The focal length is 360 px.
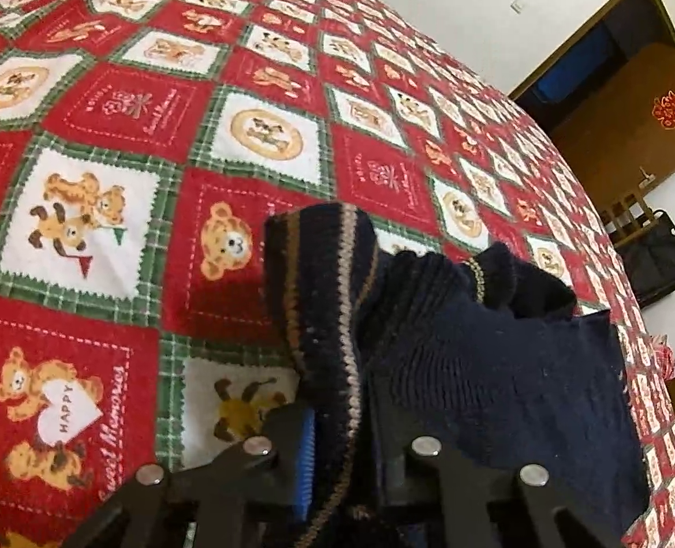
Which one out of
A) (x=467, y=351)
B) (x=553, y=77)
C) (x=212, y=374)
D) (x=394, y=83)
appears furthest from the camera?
(x=553, y=77)

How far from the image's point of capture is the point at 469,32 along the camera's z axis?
159.1 centimetres

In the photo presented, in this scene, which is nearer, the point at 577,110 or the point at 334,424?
the point at 334,424

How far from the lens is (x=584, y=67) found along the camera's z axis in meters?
2.74

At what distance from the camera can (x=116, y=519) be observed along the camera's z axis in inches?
1.88

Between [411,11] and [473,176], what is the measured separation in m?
1.68

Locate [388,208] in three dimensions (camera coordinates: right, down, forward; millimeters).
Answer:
(36, -46, 244)

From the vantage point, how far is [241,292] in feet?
0.53

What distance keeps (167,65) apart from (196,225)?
15.6 cm

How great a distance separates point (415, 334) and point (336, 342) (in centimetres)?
7.0

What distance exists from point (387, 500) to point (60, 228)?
16.5 cm

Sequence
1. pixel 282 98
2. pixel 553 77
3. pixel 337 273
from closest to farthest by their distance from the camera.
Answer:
pixel 337 273 < pixel 282 98 < pixel 553 77

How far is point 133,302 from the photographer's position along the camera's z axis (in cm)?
13.1

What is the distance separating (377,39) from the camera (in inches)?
21.25

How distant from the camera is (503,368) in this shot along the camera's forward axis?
0.19 metres

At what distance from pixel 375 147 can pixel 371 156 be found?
1.7 centimetres

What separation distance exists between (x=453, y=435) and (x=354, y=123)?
25.3 centimetres

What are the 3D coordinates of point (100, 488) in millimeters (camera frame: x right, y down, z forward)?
(-85, 75, 87)

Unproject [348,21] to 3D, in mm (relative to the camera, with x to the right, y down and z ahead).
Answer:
(19, -473, 535)

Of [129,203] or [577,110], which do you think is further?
[577,110]

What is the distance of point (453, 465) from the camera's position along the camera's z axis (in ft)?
0.22

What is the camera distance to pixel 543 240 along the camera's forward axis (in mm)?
423

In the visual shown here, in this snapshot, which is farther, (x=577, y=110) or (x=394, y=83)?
(x=577, y=110)
